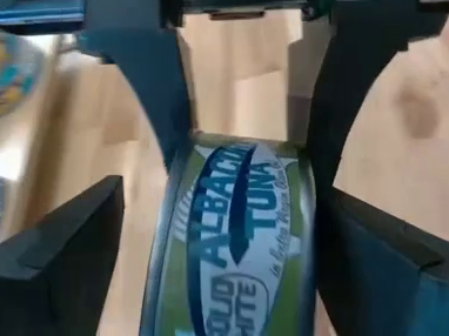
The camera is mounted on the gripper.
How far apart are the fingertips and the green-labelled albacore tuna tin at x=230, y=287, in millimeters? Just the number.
33
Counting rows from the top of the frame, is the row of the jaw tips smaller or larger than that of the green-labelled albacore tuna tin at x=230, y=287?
smaller
